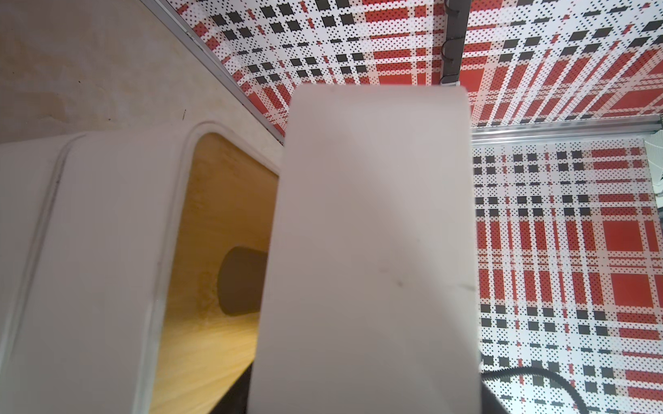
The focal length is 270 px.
Operator: Which one is more in the foreground, the surface at 199,305 or the surface at 147,34?
a) the surface at 147,34
b) the surface at 199,305
Robot: b)
Operator: So how far away from us is the bamboo lid at pixel 215,229 in this picture?
a) 50.3 cm
b) 11.5 cm
c) 24.0 cm
d) 105.4 cm
Robot: b)
Operator: I need to know: is the surface at 443,120 nearer the camera than the surface at 540,94 is?
a) No
b) Yes
Robot: b)
Operator: Please tell me the depth of the surface at 169,179 as seen from the camera.
a) 9.9 cm
b) 6.8 cm
Robot: a)
Operator: Is the separation between the surface at 262,100 and the camera under 46 cm?
a) Yes
b) No
Robot: b)
Operator: What's the camera's distance to the surface at 592,309?
a) 55.1 cm
b) 28.7 cm
Robot: a)
